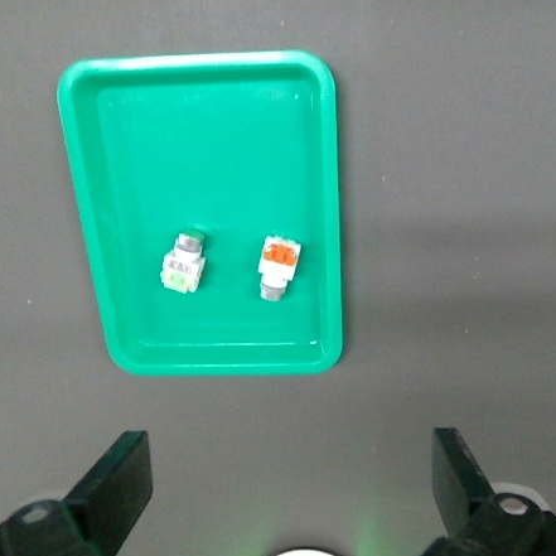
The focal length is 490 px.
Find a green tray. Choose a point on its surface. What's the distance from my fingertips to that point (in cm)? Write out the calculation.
Where the fingertips would meet: pixel (293, 462), depth ≈ 16.4 cm
Green tray: pixel (214, 145), depth ≈ 49.6 cm
Ahead = object depth - fingertip depth = 49.6 - 16.4 = 33.2 cm
Right of the fingertips ≈ -10.1 cm
Down from the fingertips ≈ -19.7 cm
Total distance = sqrt(ahead^2 + right^2 + down^2) = sqrt(33.2^2 + (-10.1)^2 + (-19.7)^2) = 39.9 cm
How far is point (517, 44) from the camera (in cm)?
45.4
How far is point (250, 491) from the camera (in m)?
0.643
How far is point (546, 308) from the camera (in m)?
0.540
